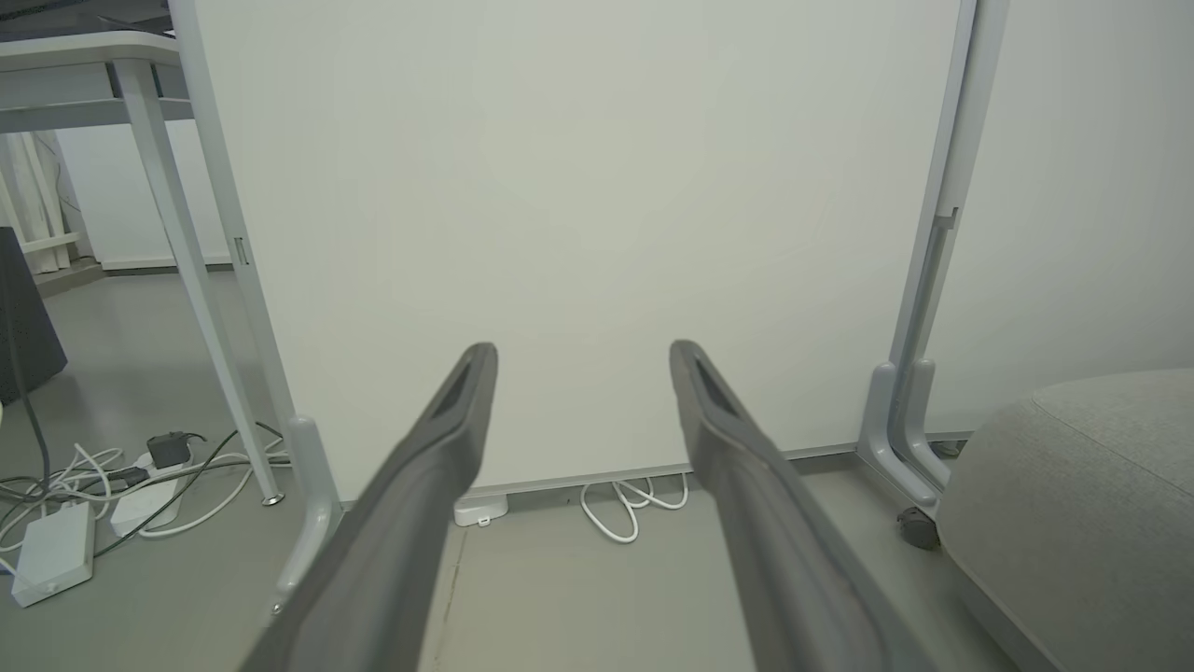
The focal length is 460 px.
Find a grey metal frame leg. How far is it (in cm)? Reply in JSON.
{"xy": [134, 76], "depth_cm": 61.4}
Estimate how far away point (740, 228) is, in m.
0.658
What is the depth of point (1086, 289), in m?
0.777
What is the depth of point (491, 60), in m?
0.541
